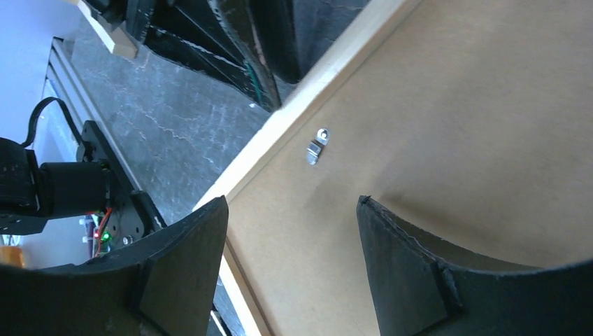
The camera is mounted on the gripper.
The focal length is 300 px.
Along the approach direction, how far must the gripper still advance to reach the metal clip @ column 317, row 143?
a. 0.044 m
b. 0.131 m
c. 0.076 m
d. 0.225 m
a.
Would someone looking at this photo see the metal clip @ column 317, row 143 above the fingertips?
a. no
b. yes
b.
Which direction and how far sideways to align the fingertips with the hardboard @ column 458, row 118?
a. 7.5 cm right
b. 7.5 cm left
a.
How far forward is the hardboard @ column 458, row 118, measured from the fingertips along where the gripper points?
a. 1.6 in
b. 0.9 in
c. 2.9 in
b.
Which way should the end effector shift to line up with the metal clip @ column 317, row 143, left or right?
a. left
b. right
b.
